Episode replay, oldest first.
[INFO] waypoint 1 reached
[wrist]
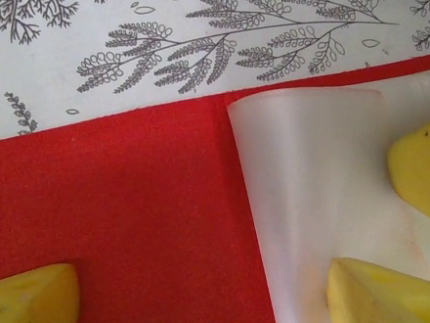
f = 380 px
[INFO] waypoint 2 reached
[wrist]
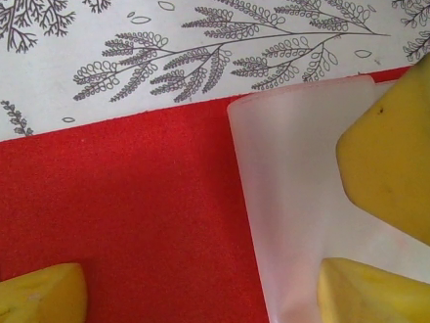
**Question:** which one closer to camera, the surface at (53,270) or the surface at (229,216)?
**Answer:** That's the surface at (53,270).

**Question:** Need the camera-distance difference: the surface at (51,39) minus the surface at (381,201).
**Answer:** I'd say 3 centimeters.

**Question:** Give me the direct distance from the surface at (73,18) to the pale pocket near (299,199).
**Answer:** About 9 centimeters apart.

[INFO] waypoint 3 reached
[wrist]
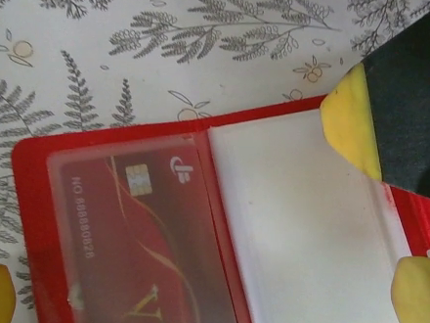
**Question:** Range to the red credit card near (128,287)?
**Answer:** The depth is 14 centimeters.

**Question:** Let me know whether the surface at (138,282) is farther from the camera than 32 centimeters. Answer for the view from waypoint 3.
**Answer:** nope

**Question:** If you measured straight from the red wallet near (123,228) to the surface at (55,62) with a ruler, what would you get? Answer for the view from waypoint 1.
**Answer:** My estimate is 5 centimeters.

